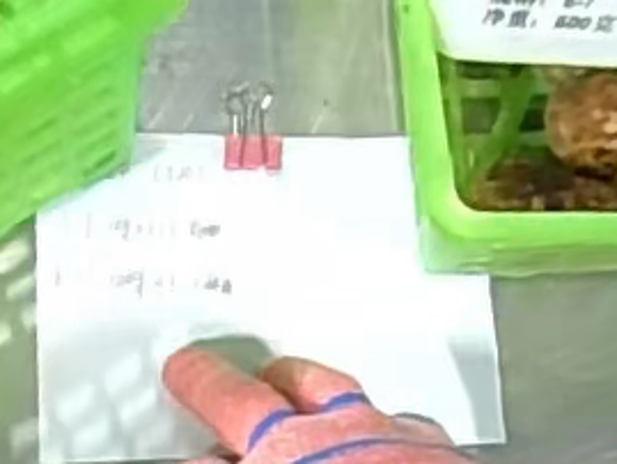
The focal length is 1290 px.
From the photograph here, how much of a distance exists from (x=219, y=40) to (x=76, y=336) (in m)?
0.117

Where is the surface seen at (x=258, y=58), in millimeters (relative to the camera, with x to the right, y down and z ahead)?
(-18, -60, 450)

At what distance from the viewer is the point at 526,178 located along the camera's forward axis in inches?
15.90

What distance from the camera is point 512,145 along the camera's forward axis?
44.1 centimetres

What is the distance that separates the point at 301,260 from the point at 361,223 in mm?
24

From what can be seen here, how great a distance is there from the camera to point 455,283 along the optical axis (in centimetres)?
42.9

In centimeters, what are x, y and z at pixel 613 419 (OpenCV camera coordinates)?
(10.0, 6.1, 42.8)

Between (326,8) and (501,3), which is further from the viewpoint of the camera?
(326,8)

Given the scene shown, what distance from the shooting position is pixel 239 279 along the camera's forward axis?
42.5cm

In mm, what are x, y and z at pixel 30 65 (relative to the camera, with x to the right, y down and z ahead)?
(-63, -38, 290)

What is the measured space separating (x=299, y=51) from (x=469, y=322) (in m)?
0.111

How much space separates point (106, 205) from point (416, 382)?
0.379 feet

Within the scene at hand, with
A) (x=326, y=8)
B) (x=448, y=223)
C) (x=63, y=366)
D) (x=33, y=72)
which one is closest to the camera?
(x=33, y=72)

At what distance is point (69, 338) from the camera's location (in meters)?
0.409

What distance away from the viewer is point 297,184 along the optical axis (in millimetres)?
436

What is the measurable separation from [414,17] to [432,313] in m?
0.120

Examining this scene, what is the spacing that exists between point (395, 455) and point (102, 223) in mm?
141

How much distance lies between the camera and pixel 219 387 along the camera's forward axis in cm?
37.3

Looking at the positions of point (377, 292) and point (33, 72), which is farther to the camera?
point (377, 292)

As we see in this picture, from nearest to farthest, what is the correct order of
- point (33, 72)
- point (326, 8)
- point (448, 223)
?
1. point (33, 72)
2. point (448, 223)
3. point (326, 8)

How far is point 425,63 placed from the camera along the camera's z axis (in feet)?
1.111

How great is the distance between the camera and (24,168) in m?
0.343

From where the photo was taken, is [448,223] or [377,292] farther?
[377,292]
